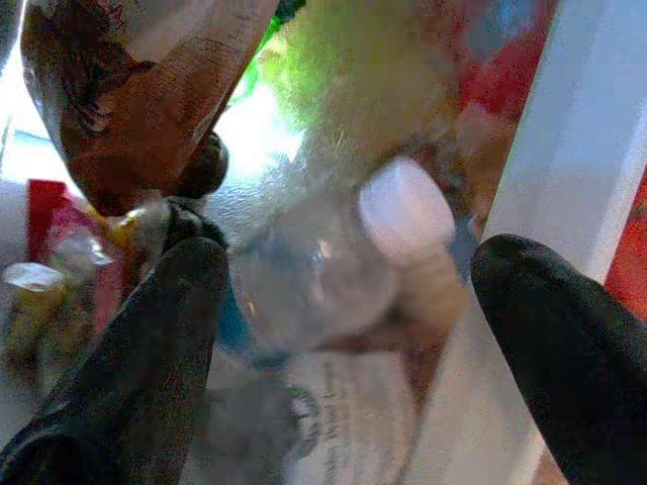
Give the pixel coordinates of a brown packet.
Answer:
130,102
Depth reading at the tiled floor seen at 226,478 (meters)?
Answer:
I can't spot any tiled floor.
